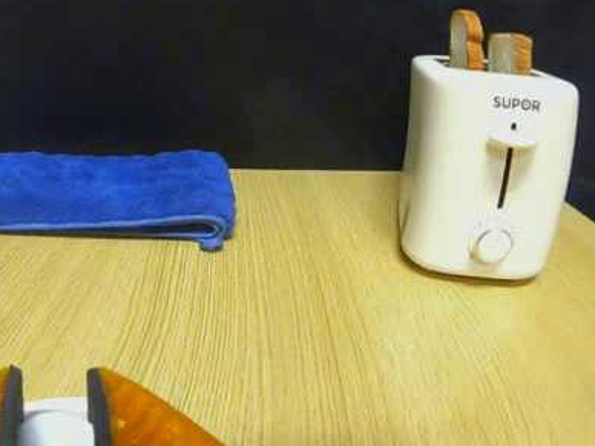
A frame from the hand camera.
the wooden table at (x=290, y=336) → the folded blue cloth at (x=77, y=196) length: 0.260 m.
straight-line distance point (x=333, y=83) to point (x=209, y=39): 0.139 m.
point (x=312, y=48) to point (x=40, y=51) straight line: 0.293 m.
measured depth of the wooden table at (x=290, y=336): 0.290 m.
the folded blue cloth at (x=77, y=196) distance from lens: 0.417 m.
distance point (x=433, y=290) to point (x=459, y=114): 0.133 m.
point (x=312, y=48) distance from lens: 0.472 m.
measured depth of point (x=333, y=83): 0.497 m.
